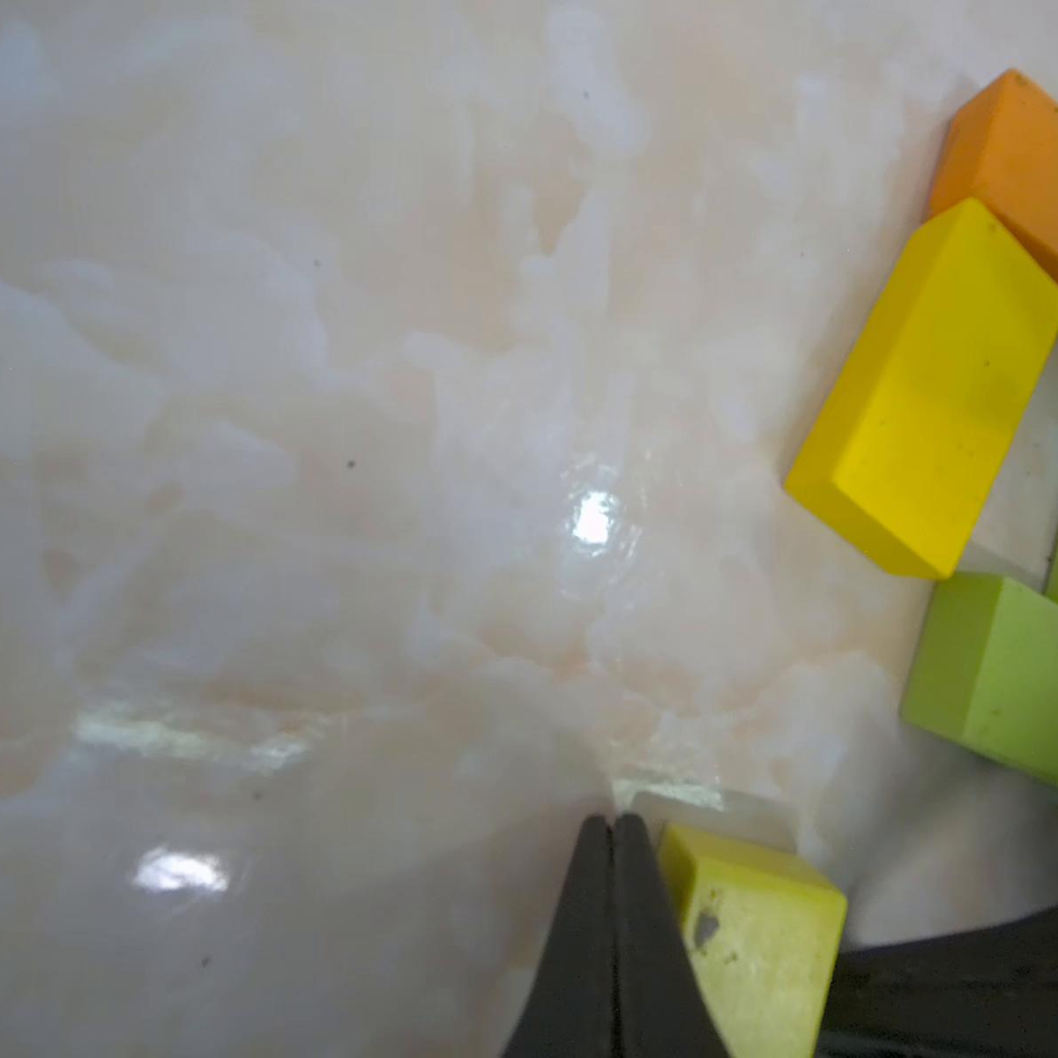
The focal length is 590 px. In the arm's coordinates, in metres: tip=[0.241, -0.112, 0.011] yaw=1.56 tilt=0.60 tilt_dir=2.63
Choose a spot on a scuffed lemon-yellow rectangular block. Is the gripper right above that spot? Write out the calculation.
Scuffed lemon-yellow rectangular block: at (753, 934)
Spot straight below the gripper: (610, 842)
Error right in the picture ≈ 0.016 m
Error up in the picture ≈ -0.007 m
Picture right, in the arm's axes = (cos(yaw), sin(yaw)) = (cos(1.56), sin(1.56)) = (0.011, 1.000)
Picture up, in the arm's axes = (-sin(yaw), cos(yaw)) = (-1.000, 0.011)
Move = error right · picture right + error up · picture up = 0.016 · (0.011, 1.000) + (-0.007) · (-1.000, 0.011) = (0.007, 0.016) m
New position = tip + move = (0.241, -0.112) + (0.007, 0.016) = (0.248, -0.096) m
Distance to move = √(0.007² + 0.016²) = 0.017 m
Lined up (within 0.02 m)? 0.017 < 0.02, so yes
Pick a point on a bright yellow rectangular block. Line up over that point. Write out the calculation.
Bright yellow rectangular block: at (923, 394)
Spot straight below the gripper: (610, 842)
Error right in the picture ≈ 0.052 m
Error up in the picture ≈ 0.071 m
Picture right, in the arm's axes = (cos(yaw), sin(yaw)) = (cos(1.56), sin(1.56)) = (0.011, 1.000)
Picture up, in the arm's axes = (-sin(yaw), cos(yaw)) = (-1.000, 0.011)
Move = error right · picture right + error up · picture up = 0.052 · (0.011, 1.000) + 0.071 · (-1.000, 0.011) = (-0.070, 0.053) m
New position = tip + move = (0.241, -0.112) + (-0.070, 0.053) = (0.171, -0.059) m
Distance to move = √((-0.070)² + 0.053²) = 0.088 m
Lined up to begin with (within 0.02 m)? 0.088 ≥ 0.02, so no
